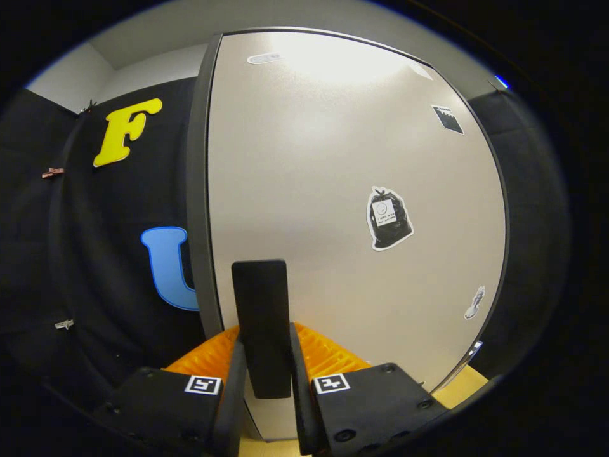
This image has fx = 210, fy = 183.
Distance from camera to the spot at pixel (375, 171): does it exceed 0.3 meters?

no

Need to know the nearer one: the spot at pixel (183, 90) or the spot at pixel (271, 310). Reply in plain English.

The spot at pixel (271, 310).

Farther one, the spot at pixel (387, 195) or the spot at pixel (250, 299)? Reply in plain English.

Probably the spot at pixel (387, 195).

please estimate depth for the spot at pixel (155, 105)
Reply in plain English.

0.493 meters from the camera.

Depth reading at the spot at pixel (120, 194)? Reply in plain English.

Around 0.481 meters.

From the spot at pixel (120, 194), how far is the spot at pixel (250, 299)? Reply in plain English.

Roughly 0.706 meters in a straight line.

